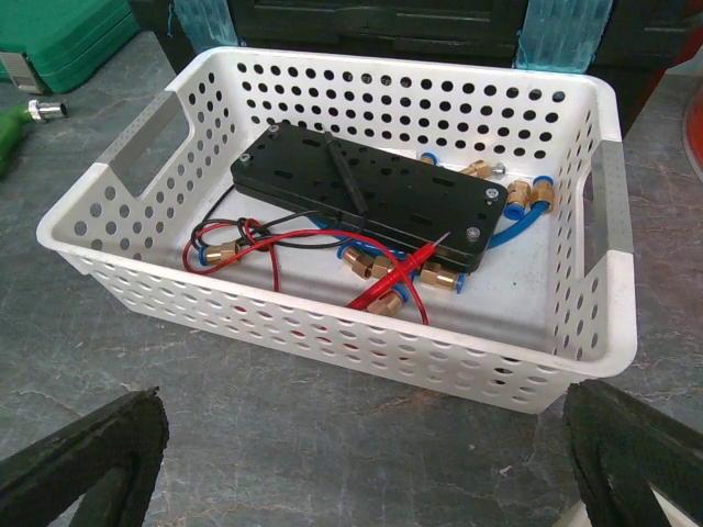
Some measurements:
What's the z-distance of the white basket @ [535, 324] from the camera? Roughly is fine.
The white basket @ [535, 324] sits about 0.26 m away.
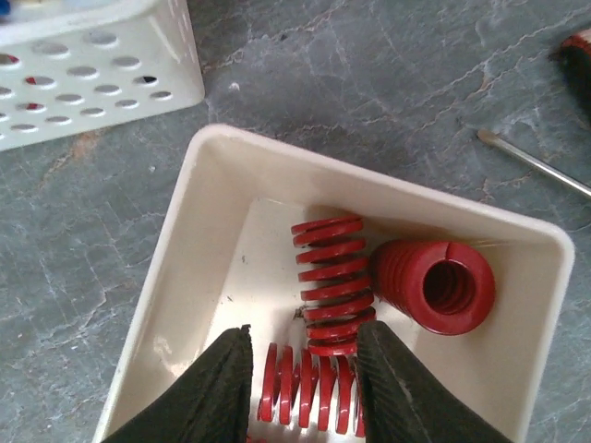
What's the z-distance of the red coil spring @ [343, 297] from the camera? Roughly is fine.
The red coil spring @ [343, 297] sits about 0.14 m away.
